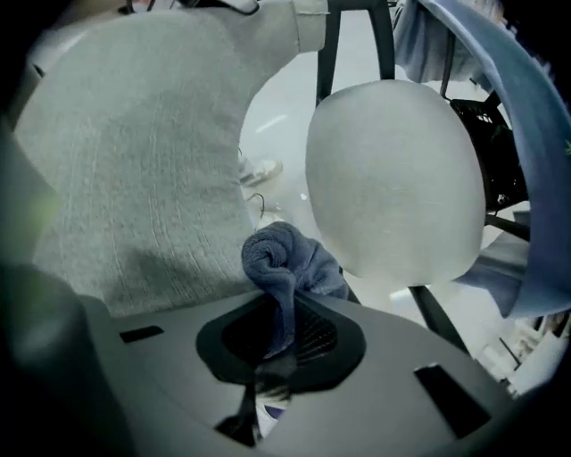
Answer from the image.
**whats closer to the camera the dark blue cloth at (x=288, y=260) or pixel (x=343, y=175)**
the dark blue cloth at (x=288, y=260)

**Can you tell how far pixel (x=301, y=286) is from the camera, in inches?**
4.1 inches

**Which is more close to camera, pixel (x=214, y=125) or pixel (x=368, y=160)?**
pixel (x=214, y=125)

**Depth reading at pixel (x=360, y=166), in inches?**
7.9 inches

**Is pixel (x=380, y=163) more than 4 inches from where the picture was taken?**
yes

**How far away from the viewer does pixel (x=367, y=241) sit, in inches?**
8.1 inches

